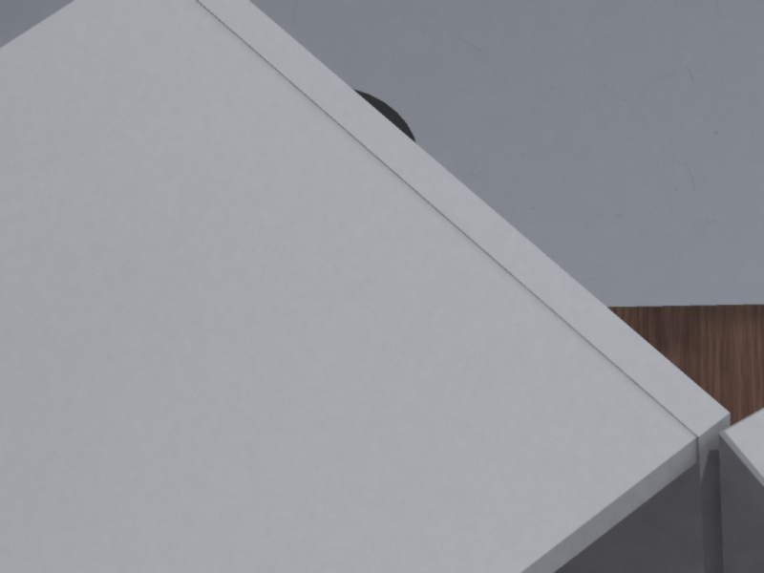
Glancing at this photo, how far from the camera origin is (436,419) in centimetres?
64.1

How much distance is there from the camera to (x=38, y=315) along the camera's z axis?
672mm

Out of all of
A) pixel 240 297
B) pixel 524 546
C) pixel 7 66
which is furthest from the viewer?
pixel 7 66

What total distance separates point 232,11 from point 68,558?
165mm

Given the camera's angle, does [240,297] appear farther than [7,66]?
No

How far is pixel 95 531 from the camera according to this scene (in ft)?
2.076

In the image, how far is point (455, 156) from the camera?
7.084ft

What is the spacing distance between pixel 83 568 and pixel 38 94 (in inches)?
5.65

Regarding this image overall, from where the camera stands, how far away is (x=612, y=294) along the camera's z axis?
206.2 centimetres

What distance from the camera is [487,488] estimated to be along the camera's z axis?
62.8 cm

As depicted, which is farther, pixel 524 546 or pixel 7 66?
pixel 7 66

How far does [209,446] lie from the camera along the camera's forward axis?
0.643 meters

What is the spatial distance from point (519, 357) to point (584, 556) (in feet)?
0.340

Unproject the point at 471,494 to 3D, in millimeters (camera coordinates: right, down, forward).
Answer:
(20, 46, 627)

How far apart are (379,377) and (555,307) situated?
44mm

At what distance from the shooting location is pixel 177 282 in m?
0.674

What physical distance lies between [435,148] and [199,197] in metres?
1.482

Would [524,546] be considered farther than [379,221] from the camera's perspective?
No

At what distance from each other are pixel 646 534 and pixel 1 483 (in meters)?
0.158

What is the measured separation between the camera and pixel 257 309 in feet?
2.185

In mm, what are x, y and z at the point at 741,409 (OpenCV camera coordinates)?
(128, 44, 1016)

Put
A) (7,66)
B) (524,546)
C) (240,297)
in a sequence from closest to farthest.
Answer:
(524,546) < (240,297) < (7,66)

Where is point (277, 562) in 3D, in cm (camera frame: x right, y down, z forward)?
(-2.3, 6.0, 62.2)
